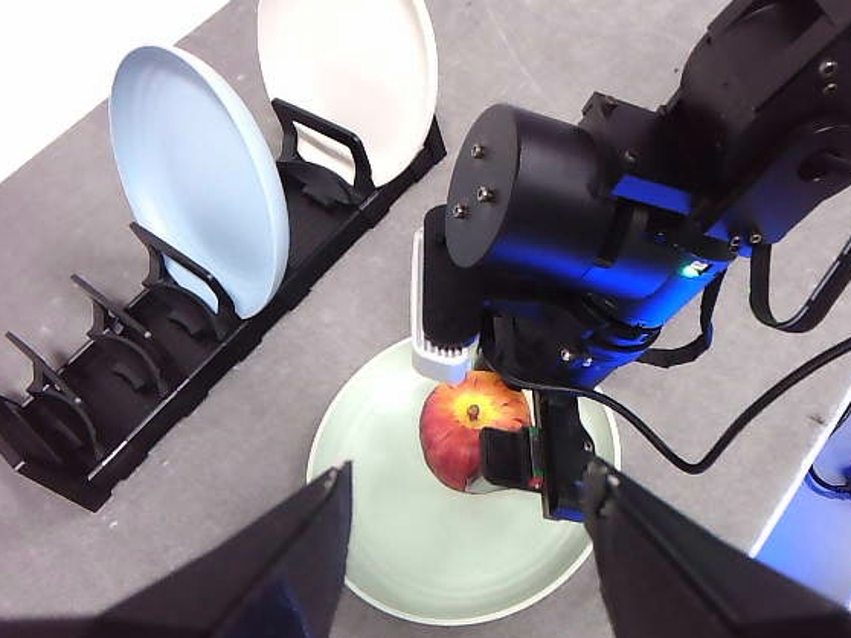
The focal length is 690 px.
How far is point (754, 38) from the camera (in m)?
0.204
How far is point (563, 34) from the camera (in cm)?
68.4
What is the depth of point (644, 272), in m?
0.237
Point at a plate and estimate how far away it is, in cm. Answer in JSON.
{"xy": [439, 554], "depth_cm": 43.0}
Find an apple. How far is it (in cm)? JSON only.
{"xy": [478, 403], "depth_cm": 35.2}
